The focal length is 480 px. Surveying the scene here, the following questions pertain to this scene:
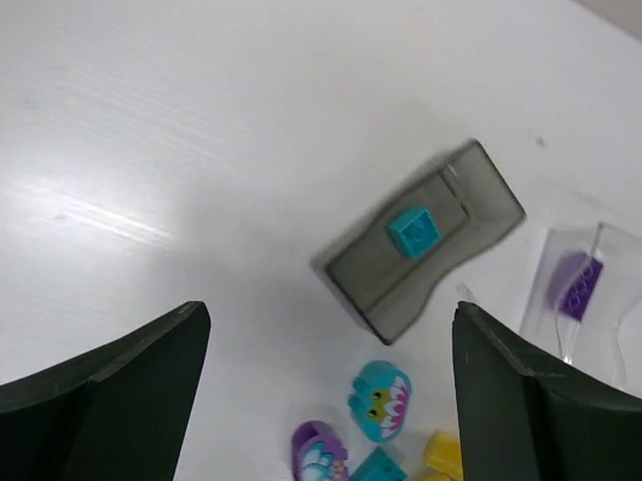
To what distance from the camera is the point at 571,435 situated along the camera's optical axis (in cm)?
6.3

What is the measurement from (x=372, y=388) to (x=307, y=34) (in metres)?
0.296

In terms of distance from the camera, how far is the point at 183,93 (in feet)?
1.223

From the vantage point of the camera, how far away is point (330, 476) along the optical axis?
1.229ft

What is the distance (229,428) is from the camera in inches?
15.11

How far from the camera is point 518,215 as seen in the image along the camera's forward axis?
1.254 feet

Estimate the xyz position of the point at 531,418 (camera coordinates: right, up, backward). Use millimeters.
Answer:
(35, -30, -76)

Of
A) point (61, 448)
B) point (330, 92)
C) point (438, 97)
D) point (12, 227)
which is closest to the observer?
point (61, 448)

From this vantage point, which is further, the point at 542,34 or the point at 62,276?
the point at 542,34

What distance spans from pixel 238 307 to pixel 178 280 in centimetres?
5.2

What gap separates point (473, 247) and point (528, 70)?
0.627 feet

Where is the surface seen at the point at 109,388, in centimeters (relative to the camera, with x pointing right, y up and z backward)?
(-4.0, -2.8, -8.9)

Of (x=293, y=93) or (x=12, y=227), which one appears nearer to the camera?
(x=12, y=227)

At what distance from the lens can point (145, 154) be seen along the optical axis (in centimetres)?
36.6

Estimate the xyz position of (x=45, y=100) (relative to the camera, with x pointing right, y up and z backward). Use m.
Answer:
(-0.198, 0.100, -0.348)

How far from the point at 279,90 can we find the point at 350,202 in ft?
0.355

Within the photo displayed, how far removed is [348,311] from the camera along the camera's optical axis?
40.9cm

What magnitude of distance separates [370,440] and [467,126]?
299 millimetres

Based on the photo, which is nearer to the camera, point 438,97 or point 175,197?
point 175,197

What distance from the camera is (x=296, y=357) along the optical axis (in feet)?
1.307

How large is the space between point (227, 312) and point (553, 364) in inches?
12.47

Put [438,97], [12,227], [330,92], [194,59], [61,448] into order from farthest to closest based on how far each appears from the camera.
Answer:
[438,97] > [330,92] > [194,59] > [12,227] > [61,448]

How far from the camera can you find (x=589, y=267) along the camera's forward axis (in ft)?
1.474
